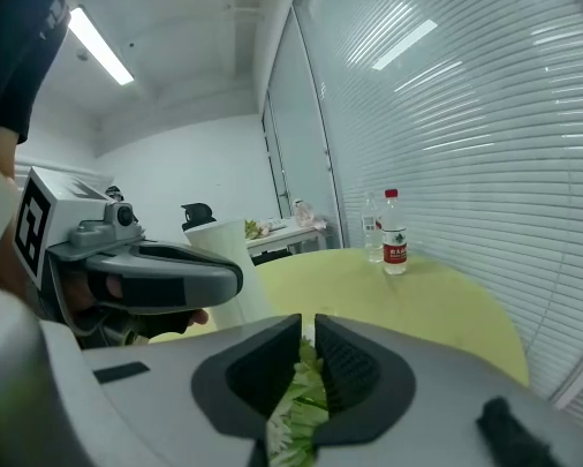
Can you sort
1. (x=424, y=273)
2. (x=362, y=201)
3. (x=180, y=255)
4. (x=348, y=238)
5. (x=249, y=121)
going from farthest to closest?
(x=249, y=121) → (x=348, y=238) → (x=362, y=201) → (x=424, y=273) → (x=180, y=255)

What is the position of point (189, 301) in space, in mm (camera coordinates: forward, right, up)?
(99, -65, -43)

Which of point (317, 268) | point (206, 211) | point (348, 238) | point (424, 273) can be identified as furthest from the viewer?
point (206, 211)

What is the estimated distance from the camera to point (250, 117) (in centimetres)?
266.9

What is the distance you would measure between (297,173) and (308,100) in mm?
653

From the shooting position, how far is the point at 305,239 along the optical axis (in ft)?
3.771

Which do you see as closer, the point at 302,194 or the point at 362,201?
the point at 362,201

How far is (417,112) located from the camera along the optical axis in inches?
14.78

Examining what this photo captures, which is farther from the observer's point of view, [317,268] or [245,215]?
[245,215]

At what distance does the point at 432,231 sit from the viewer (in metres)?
0.451

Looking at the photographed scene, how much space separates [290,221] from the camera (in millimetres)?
1435

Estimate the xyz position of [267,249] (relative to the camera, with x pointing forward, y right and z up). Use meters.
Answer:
(1.096, -0.150, -0.102)

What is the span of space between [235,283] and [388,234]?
1.381 feet

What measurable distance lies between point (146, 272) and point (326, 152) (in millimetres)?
1006

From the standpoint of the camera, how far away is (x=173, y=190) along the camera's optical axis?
260.6cm

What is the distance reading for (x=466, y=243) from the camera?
34.6cm

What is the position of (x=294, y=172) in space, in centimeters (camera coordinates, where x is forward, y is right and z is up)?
(162.9, 2.4, 59.3)

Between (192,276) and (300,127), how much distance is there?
139.1cm

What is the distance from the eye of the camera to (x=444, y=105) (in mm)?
292

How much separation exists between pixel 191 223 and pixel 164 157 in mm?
2215

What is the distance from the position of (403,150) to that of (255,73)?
10.305 ft

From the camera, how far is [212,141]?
102.90 inches

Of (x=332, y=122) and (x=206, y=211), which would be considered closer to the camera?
(x=332, y=122)
